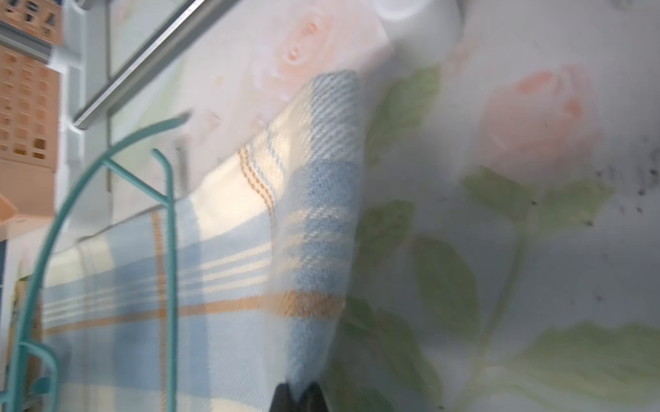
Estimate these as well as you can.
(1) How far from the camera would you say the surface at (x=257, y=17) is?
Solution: 26.1 cm.
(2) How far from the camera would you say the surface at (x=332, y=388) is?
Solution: 18.1 cm.
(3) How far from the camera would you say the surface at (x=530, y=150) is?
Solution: 15.7 cm.
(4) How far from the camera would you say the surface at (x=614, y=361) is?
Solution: 13.3 cm.
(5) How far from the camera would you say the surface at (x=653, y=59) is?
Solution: 14.3 cm.
